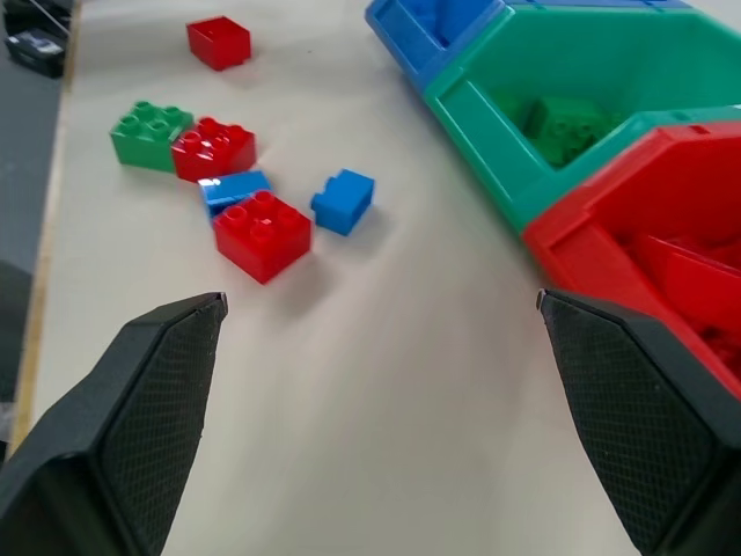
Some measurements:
To fit around the red block @ [263, 234], the fingers should spread 37mm.
Seen from the camera, the blue block @ [345, 199] lies at a depth of 226mm.
The red block @ [263, 234] has a depth from the camera of 194mm.
